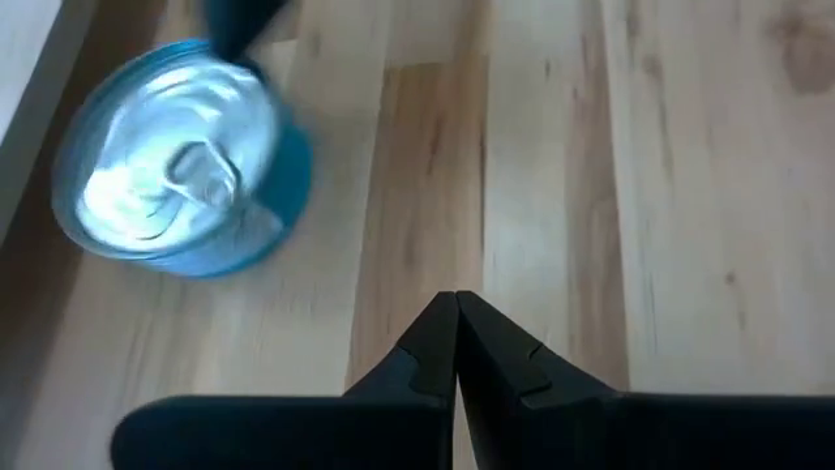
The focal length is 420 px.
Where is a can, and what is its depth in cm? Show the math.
Position in the image: (180, 171)
Edge pixels: (155, 267), (215, 58)
Size in pixels = sqrt((215 - 155)^2 + (267 - 58)^2) = 217 px
True size: about 7.5 cm
Depth = focal length * true size / size in pixels = 420 * 7.5 / 217 = 14.5 cm
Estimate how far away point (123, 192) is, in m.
0.139
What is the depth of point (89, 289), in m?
0.170
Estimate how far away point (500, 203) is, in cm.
14.9
